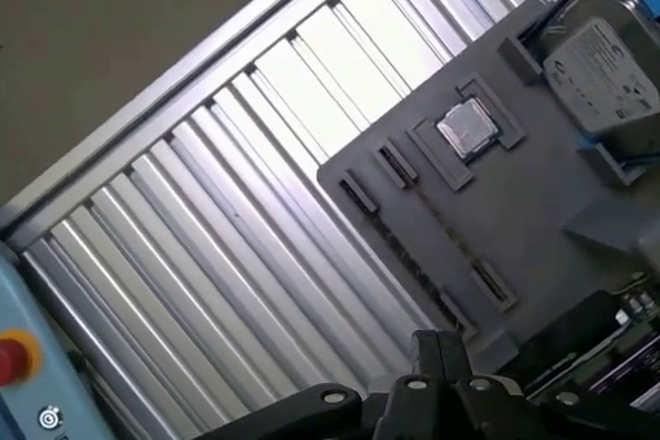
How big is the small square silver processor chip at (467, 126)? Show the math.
Physical size ≈ 3.4 cm
Endpoints: (453, 107), (482, 147)
Size in the image = √((482 − 453)² + (147 − 107)²) = 49 px
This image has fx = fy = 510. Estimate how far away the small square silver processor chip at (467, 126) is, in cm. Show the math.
Depth = focal length × physical size / size in the image = 510 × 3.4 / 49 = 35.4 cm
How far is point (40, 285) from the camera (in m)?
0.38
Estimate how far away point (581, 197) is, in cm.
36.9
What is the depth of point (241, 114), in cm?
37.8
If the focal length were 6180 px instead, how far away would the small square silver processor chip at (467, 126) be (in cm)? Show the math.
Depth = focal length × physical size / size in the image = 6180 × 3.4 / 49 = 428.8 cm
